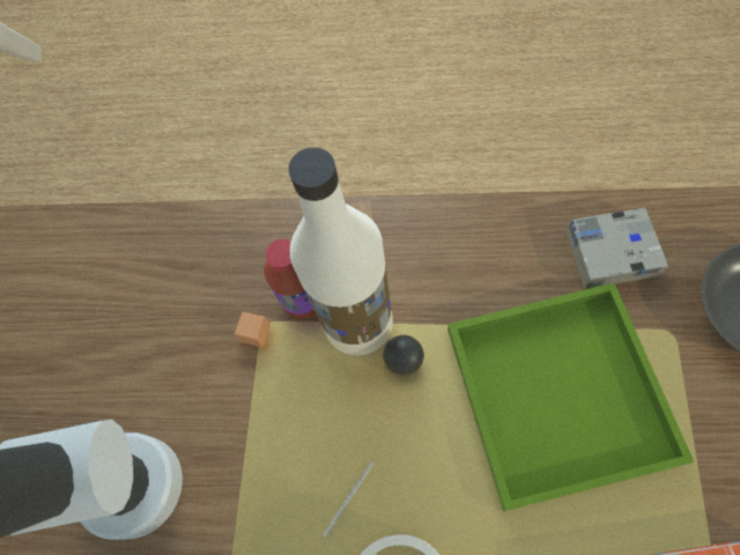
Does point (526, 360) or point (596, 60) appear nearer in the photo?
point (526, 360)

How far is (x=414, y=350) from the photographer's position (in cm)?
58.3

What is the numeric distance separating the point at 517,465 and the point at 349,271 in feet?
0.902

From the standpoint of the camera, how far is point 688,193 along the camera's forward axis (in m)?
0.673

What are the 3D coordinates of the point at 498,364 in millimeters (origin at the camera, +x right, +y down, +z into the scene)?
(135, 91, 608)

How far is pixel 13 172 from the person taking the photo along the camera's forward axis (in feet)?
5.944

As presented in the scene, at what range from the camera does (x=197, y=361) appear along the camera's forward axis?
25.18 inches

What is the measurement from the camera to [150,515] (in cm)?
54.6

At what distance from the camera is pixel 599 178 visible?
163.6 cm

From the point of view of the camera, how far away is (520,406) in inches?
23.19

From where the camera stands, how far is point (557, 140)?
1.698 m

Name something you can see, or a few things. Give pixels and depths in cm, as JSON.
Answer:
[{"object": "bottle", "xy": [339, 258], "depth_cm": 43.5}, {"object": "block", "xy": [252, 328], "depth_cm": 62.0}, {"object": "ball", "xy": [404, 355], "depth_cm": 58.0}]

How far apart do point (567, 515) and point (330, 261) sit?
340 millimetres

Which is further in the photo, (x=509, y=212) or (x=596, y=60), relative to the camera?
(x=596, y=60)

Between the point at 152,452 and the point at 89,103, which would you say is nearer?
the point at 152,452

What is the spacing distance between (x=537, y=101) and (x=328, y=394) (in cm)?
143.2

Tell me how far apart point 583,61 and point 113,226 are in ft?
5.197

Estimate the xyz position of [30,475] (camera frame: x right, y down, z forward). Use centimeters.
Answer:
(-22.6, 13.2, 38.7)
